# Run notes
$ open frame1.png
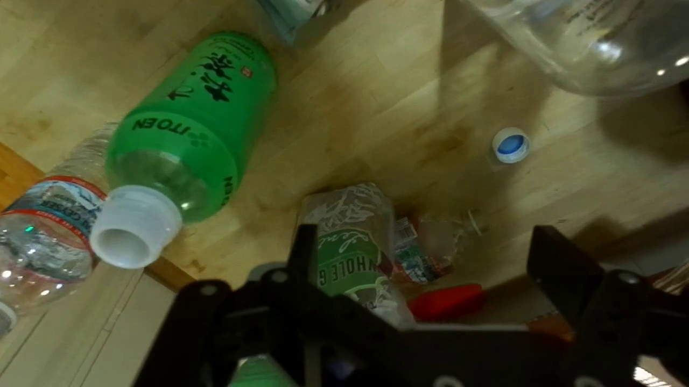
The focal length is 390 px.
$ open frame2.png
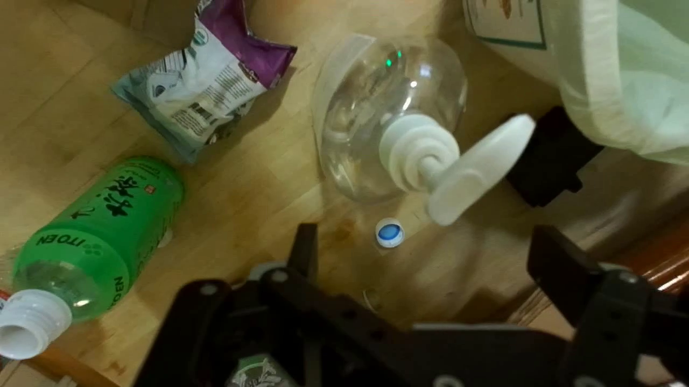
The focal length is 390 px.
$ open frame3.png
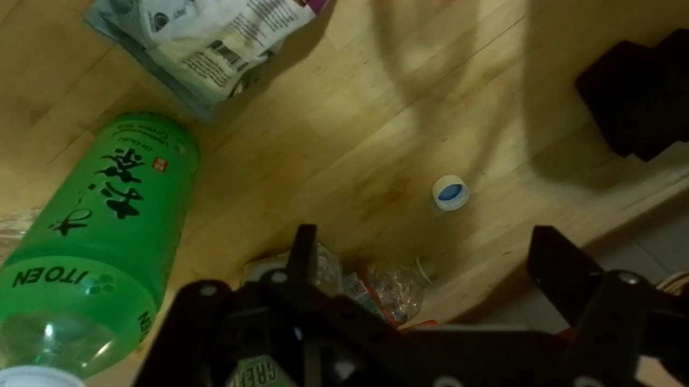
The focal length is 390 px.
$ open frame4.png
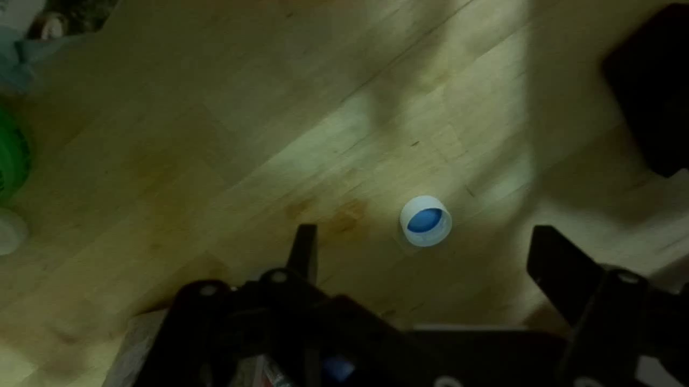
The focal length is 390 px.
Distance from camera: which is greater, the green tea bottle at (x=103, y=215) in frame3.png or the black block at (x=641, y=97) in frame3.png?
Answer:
black block
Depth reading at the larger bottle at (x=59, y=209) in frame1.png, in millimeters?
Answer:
248
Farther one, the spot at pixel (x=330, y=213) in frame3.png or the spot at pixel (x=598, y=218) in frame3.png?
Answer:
spot at pixel (x=598, y=218) in frame3.png
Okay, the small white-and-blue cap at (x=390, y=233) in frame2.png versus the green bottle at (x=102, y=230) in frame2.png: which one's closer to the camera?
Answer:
green bottle
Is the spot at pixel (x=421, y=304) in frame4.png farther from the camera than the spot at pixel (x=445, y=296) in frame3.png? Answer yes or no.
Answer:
No.
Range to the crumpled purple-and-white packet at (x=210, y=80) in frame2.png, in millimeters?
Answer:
292
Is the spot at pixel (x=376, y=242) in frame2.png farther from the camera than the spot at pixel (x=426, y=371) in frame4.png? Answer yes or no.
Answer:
Yes.
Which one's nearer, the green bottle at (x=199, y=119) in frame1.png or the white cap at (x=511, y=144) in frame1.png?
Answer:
green bottle
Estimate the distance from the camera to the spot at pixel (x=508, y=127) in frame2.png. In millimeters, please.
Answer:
120
